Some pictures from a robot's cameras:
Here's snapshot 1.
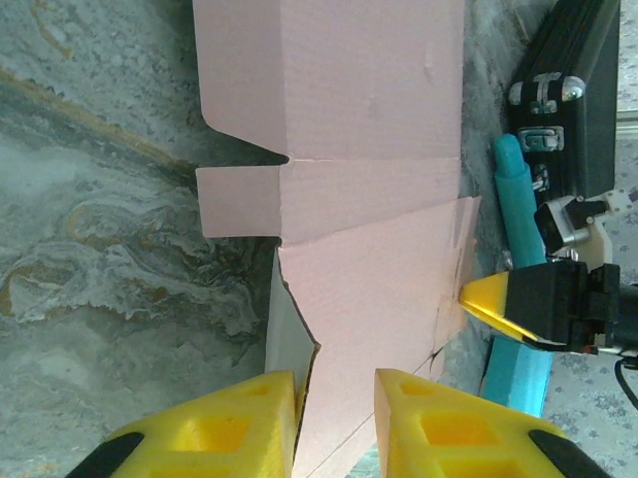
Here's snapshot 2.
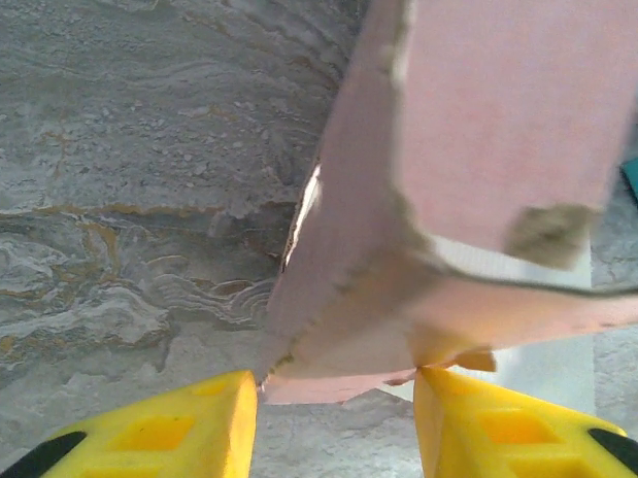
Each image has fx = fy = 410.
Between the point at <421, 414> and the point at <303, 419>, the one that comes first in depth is the point at <421, 414>.
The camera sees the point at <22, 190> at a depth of 6.1 inches.
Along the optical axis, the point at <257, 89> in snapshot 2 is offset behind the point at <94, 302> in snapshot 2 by 2.2 inches.
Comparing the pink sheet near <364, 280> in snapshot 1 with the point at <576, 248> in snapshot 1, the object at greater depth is the point at <576, 248> in snapshot 1.
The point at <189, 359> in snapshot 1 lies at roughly 6.4 inches from the camera.
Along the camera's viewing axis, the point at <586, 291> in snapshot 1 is 11.3 inches out.
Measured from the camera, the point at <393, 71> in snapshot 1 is 8.4 inches away.
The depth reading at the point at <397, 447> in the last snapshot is 7.3 inches.
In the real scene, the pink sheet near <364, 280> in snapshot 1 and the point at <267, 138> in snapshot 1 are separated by 3.8 inches, point to point.
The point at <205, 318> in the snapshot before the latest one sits 6.5 inches from the camera.
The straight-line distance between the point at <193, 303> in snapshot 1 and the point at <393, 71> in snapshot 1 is 6.1 inches.
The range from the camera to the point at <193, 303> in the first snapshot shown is 6.4 inches.
